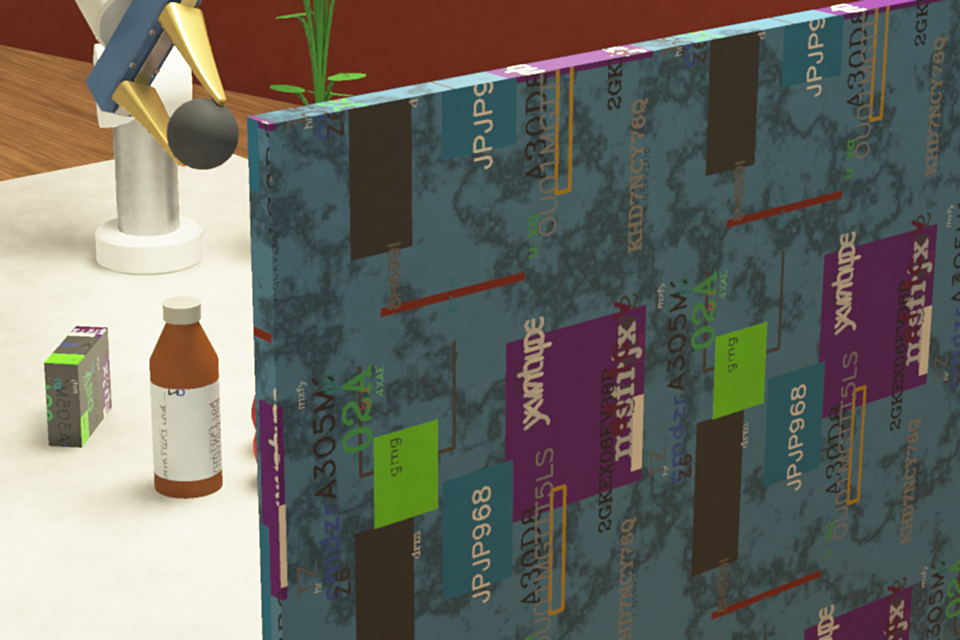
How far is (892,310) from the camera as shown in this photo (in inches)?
62.74

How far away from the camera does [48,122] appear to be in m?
5.722

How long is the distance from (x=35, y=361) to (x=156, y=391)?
346 millimetres

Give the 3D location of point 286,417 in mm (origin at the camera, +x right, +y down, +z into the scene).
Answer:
(-103, 52, 1287)

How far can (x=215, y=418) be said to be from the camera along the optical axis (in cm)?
187.9

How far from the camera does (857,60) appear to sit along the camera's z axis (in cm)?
150.7

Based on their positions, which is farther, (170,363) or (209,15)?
(209,15)

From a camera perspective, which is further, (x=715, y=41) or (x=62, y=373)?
(x=62, y=373)

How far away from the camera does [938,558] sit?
5.574ft

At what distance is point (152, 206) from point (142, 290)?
0.093m

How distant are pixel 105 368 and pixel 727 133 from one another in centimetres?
76.7

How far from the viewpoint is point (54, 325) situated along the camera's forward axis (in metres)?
2.268

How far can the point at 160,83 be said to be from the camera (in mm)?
2360

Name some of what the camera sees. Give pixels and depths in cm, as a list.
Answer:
- bottle (185, 404): 185.9 cm
- box (78, 386): 196.4 cm

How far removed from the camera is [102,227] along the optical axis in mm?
2444

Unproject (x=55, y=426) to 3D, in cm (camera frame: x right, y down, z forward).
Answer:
(-34.7, 8.7, 197.9)

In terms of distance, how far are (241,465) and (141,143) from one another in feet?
1.779

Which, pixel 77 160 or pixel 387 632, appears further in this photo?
pixel 77 160
